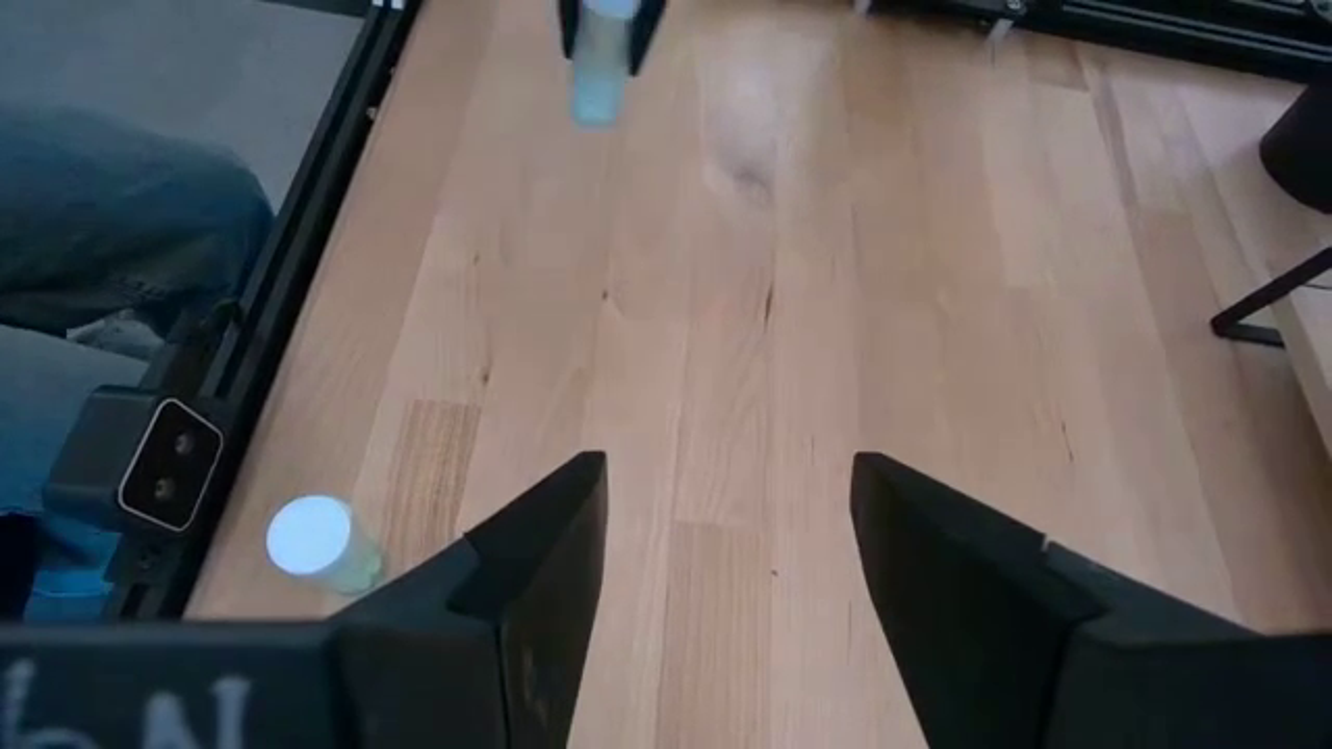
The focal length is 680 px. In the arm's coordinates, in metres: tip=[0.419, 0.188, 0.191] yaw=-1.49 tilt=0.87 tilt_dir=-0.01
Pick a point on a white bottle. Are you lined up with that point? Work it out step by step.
White bottle: at (590, 48)
Going straight down, the gripper lands at: (636, 645)
Error right in the picture ≈ -0.035 m
Error up in the picture ≈ 0.217 m
Picture right, in the arm's axes = (cos(yaw), sin(yaw)) = (cos(-1.49), sin(-1.49)) = (0.081, -0.997)
Picture up, in the arm's axes = (-sin(yaw), cos(yaw)) = (0.997, 0.081)
Move = error right × picture right + error up × picture up = -0.035 × (0.081, -0.997) + 0.217 × (0.997, 0.081) = (0.214, 0.052) m
New position = tip + move = (0.419, 0.188) + (0.214, 0.052) = (0.633, 0.240) m
Distance to move = √(0.214² + 0.052²) = 0.220 m
Lined up (within 0.02 m)? 0.220 ≥ 0.02, so no
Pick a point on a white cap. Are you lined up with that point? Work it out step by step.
White cap: at (313, 523)
Going straight down, the gripper lands at: (636, 645)
Error right in the picture ≈ -0.117 m
Error up in the picture ≈ 0.030 m
Picture right, in the arm's axes = (cos(yaw), sin(yaw)) = (cos(-1.49), sin(-1.49)) = (0.081, -0.997)
Picture up, in the arm's axes = (-sin(yaw), cos(yaw)) = (0.997, 0.081)
Move = error right × picture right + error up × picture up = -0.117 × (0.081, -0.997) + 0.030 × (0.997, 0.081) = (0.020, 0.119) m
New position = tip + move = (0.419, 0.188) + (0.020, 0.119) = (0.439, 0.307) m
Distance to move = √(0.020² + 0.119²) = 0.121 m
Lined up (within 0.02 m)? 0.121 ≥ 0.02, so no
